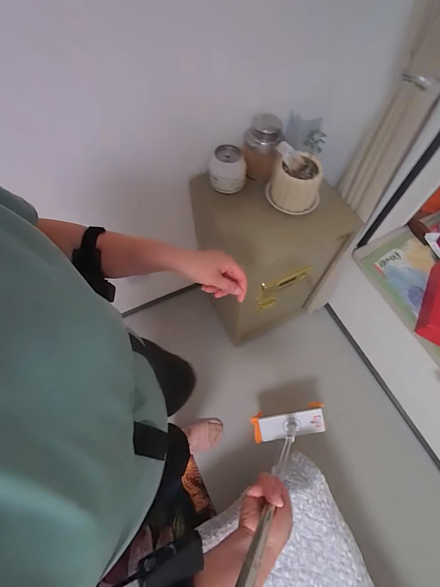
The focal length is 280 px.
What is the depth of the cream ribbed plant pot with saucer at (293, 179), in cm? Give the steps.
Endpoints: (304, 152), (286, 213)
Real size ≈ 19.5 cm
Size in the image = √((304 − 286)² + (213 − 152)²) = 64 px
Depth = focal length × real size / size in the image = 280 × 19.5 / 64 = 85.3 cm
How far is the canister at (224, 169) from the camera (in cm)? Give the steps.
Endpoints: (227, 144), (227, 194)
Real size ≈ 15.7 cm
Size in the image = 194 − 144 = 50 px
Depth = focal length × real size / size in the image = 280 × 15.7 / 50 = 87.9 cm
